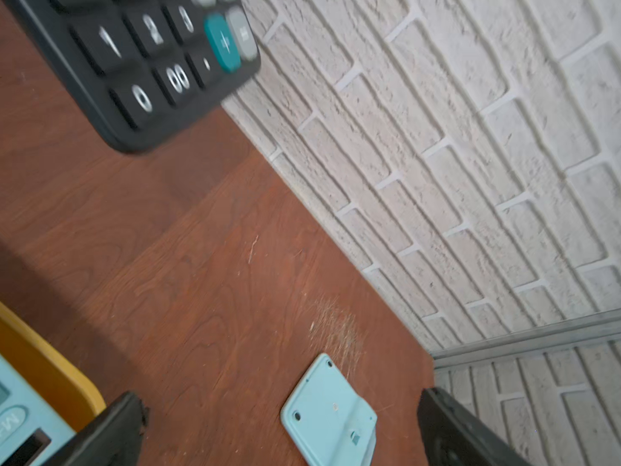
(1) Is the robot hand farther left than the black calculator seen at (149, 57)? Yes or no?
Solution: no
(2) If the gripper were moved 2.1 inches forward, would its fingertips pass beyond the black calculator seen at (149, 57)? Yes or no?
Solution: no
